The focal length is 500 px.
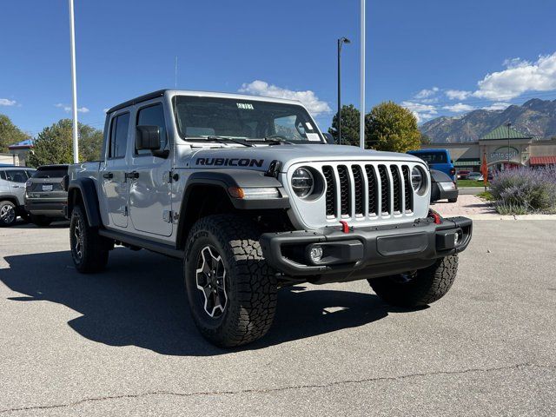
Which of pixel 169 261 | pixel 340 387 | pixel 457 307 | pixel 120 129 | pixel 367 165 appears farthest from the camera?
pixel 169 261

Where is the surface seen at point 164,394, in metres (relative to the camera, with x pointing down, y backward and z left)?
(1.05, -2.80, 0.64)

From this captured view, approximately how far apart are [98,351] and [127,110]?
283 cm

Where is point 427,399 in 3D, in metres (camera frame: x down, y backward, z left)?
(1.03, -2.70, -0.81)

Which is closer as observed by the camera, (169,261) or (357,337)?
(357,337)

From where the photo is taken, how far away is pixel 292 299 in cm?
491

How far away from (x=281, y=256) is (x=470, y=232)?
171cm

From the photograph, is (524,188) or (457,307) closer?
(457,307)

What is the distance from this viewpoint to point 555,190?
12898 mm

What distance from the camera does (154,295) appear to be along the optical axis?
16.9 ft

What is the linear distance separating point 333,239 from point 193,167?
143cm

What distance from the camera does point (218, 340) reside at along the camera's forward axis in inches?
136

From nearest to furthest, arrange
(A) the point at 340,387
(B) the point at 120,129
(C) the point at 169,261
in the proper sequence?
(A) the point at 340,387 < (B) the point at 120,129 < (C) the point at 169,261

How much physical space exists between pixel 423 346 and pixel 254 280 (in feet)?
4.36

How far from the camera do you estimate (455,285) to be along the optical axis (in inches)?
212

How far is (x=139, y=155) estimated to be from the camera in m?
4.93

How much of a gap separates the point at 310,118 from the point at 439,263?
2137 mm

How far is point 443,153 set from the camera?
2244cm

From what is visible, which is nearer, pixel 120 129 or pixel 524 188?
pixel 120 129

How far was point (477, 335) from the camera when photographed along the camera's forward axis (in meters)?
3.72

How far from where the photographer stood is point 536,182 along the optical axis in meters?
12.9

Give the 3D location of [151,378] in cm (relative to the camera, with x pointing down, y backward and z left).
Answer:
(103, -303, 77)

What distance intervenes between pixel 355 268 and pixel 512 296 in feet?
8.33
